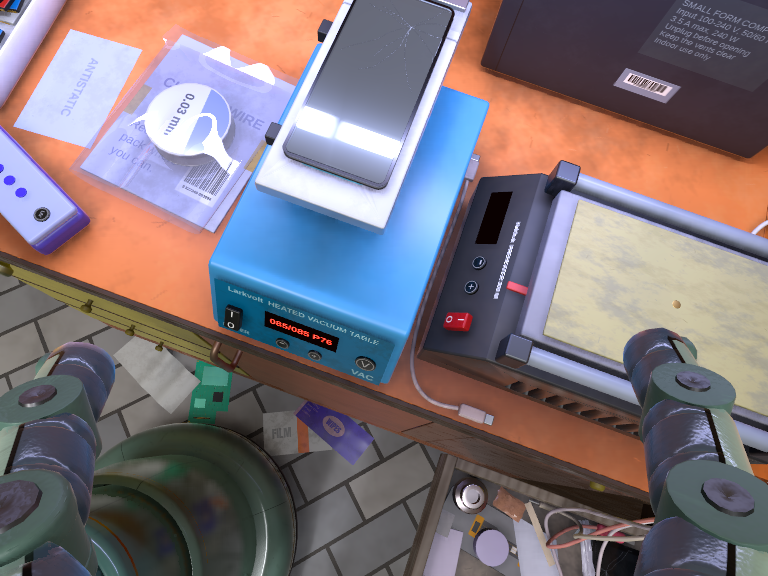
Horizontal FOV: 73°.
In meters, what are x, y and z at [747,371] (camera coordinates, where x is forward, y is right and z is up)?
(0.333, 0.232, -0.053)

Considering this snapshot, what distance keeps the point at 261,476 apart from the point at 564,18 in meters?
0.966

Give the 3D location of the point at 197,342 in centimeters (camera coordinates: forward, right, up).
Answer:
(74.6, -26.6, -7.8)

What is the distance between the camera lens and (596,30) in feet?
1.384

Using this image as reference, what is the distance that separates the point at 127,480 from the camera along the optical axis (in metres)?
0.750

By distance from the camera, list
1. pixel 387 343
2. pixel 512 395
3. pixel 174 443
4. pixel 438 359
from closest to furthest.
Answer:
pixel 387 343
pixel 438 359
pixel 512 395
pixel 174 443

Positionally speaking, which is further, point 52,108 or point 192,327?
point 52,108

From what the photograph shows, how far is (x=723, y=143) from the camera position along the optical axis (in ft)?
1.585

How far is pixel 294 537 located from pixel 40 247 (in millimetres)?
905

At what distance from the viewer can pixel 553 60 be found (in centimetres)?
46.4

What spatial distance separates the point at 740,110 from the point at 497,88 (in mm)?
206

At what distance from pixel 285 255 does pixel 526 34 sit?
287 millimetres

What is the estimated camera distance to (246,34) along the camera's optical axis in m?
0.499

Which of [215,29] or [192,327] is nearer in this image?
[192,327]

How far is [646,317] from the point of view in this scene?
33.9 centimetres

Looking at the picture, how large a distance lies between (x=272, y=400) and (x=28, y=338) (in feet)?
2.013

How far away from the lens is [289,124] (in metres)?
0.334

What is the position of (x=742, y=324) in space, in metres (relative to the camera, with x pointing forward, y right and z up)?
(0.343, 0.235, -0.024)

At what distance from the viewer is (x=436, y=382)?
415 millimetres

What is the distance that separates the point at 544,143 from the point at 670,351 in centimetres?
44.3

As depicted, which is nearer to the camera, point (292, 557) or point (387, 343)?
point (387, 343)

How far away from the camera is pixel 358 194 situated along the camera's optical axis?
1.061 feet

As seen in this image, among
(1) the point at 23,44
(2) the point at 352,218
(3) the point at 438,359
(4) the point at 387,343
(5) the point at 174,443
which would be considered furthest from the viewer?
(5) the point at 174,443
